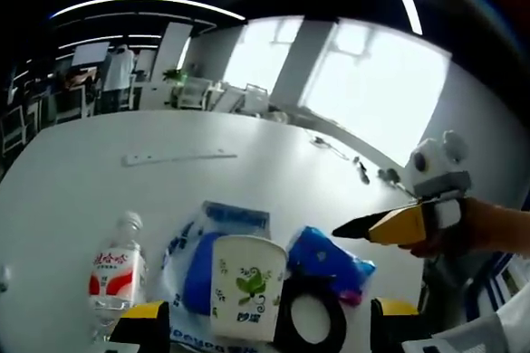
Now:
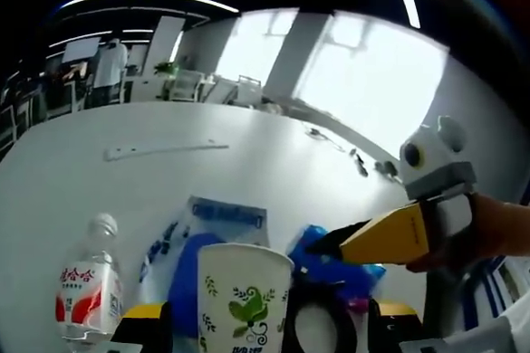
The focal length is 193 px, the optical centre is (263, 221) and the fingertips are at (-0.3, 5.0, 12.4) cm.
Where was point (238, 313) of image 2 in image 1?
[243, 287]
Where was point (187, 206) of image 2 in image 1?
[201, 209]
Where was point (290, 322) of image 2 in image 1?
[286, 306]
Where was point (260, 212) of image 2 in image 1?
[264, 215]
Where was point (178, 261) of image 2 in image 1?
[194, 254]
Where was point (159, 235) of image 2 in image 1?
[177, 232]
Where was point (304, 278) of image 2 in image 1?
[300, 270]
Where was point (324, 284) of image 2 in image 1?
[318, 277]
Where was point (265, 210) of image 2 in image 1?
[268, 213]
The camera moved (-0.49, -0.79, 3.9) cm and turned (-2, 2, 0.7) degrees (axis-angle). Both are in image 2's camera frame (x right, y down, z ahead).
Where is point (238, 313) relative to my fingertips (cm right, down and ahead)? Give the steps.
Match in image 1: (243, 287)
Lens distortion: too large to triangulate
Depth by eye ≈ 9.8 cm
Right of the camera ≈ -1.4 cm
Down from the camera ≈ 5.1 cm
Offset = (right, down, depth) - fingertips = (-1.4, 5.1, 9.8) - (-0.3, 5.0, 12.4) = (-1.1, 0.1, -2.6) cm
Between the fingers? maybe
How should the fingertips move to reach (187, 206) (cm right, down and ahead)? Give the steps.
Match in image 1: (201, 209)
Lens distortion: small
Without the rotation = (201, 209) rotated by (2, -2, -0.7) degrees = (193, 203)
Shift in x = 193 - 187 = 6 px, too small to triangulate
Depth by eye ≈ 22.7 cm
Right of the camera ≈ -9.6 cm
Down from the camera ≈ -1.9 cm
Offset = (right, down, depth) - fingertips = (-9.6, -1.9, 22.7) - (-0.3, 5.0, 12.4) = (-9.3, -6.9, 10.3) cm
Between the fingers? no
